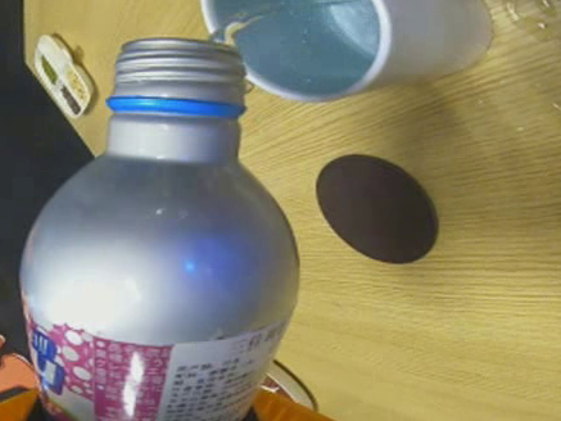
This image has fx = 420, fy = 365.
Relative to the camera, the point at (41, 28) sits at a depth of 469 mm.
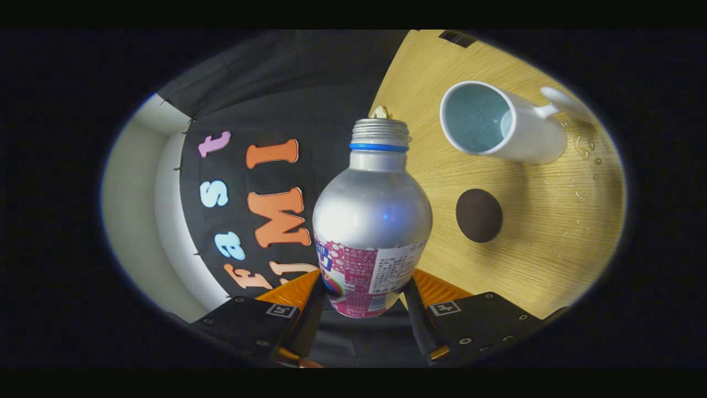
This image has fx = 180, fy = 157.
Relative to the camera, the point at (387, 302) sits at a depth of 112 mm.
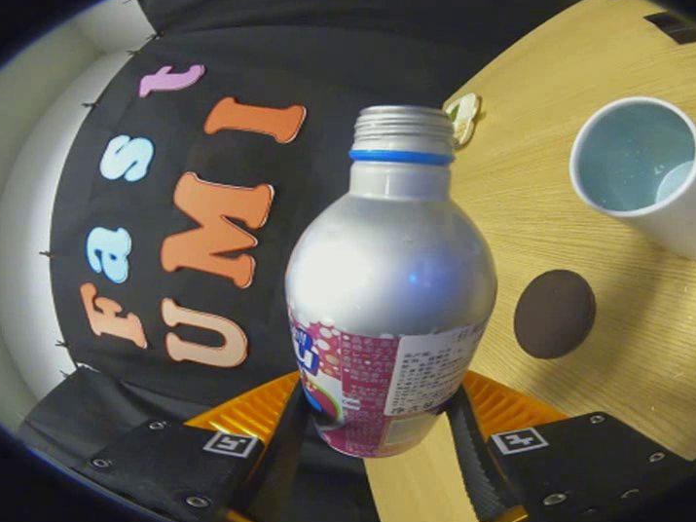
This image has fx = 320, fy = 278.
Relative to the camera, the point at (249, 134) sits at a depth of 666 mm.
